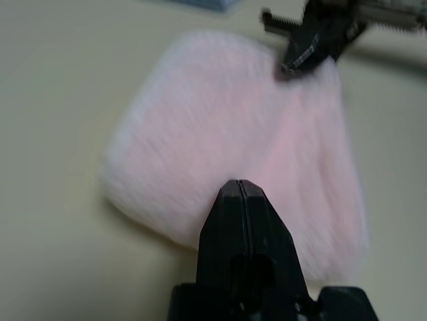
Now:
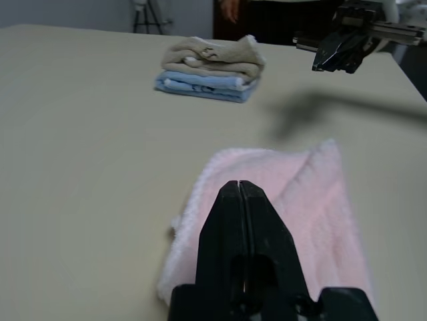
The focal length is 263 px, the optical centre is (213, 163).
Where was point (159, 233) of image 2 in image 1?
[105, 148]
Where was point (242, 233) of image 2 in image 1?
on the gripper
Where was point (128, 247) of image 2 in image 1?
[62, 164]
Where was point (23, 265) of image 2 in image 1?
out of view
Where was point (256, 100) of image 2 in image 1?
[240, 10]
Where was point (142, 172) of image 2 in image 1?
[89, 78]
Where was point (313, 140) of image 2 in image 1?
hidden
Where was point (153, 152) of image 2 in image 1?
[106, 55]
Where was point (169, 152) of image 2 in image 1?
[126, 57]
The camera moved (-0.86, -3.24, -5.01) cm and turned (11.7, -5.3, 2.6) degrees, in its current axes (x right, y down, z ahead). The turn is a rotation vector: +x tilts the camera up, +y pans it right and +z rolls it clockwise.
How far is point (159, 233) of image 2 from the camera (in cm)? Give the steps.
Match in image 1: (105, 148)
Lens distortion: small
Without the rotation = (105, 148) rotated by (-11.7, 5.3, -2.6) degrees = (132, 206)
Shift in x = 132 - 159 = -27 px
Pixels from centre = 132 - 213 = -81 px
Depth = (focal length * move right - pixels from centre * move ahead) / shift = (263 * (-0.86) - (-81) * (-5.01)) / (-27) = (-226.18 - 405.81) / (-27) = -631.99 / (-27) = 23.4 cm
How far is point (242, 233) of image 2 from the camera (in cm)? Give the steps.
Match in image 1: it moves with the camera, so can't triangulate
Depth ~ 8.0 cm
